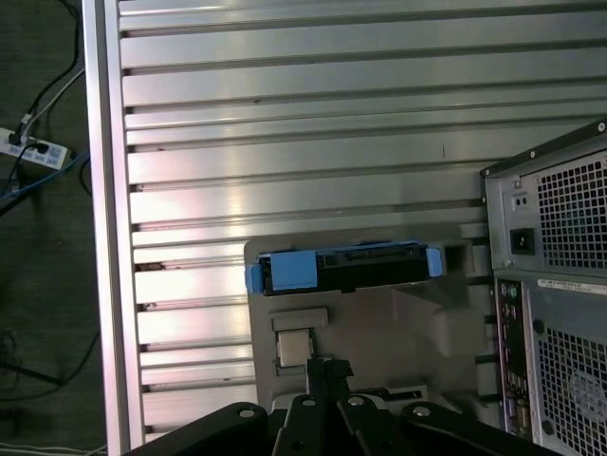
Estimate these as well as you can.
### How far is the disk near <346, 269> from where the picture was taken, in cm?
22.3 centimeters

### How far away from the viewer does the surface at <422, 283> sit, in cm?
37.5 centimeters

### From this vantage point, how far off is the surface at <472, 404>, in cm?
35.8 centimeters

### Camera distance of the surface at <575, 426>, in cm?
27.6 centimeters

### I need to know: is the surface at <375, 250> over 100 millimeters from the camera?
yes

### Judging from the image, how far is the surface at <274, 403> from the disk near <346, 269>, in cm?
17.8 centimeters

